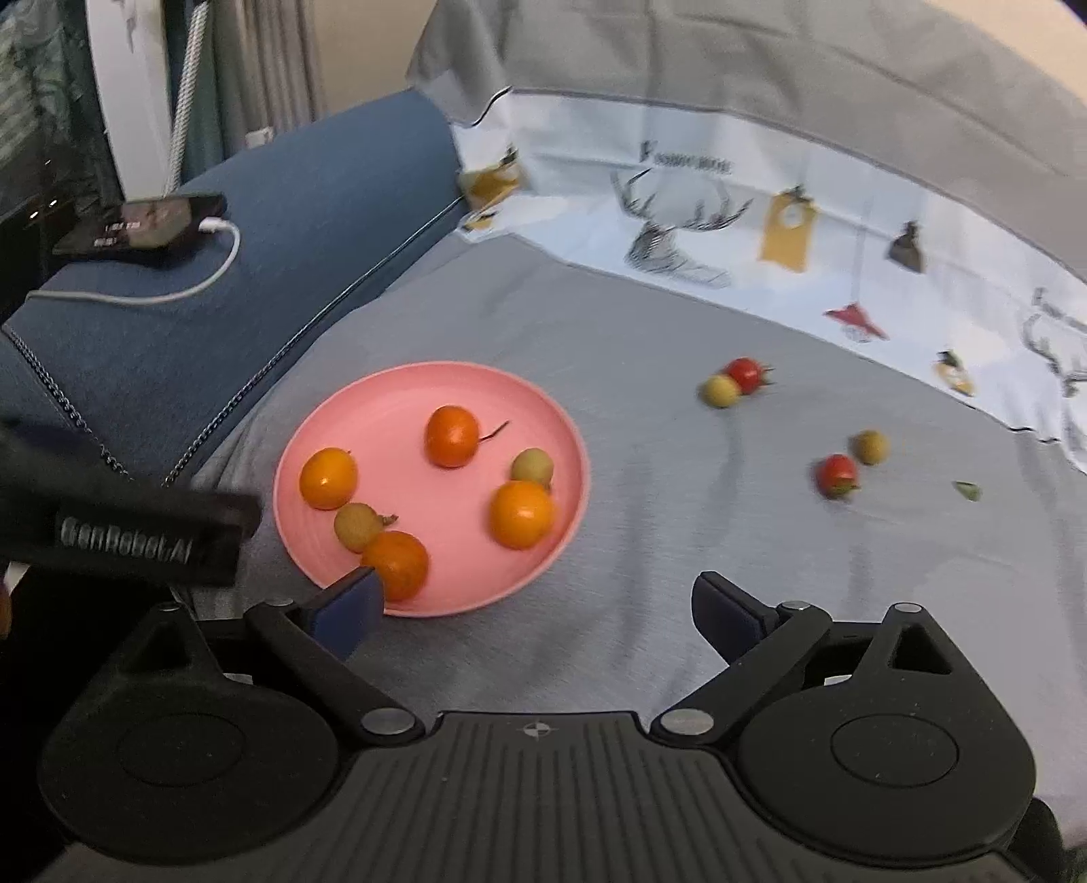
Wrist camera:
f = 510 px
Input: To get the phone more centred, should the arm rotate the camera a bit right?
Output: no
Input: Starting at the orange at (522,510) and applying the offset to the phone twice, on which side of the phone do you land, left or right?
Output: left
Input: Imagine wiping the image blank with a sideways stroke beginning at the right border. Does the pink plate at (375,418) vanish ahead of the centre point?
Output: no
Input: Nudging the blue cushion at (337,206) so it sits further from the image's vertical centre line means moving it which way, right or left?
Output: left
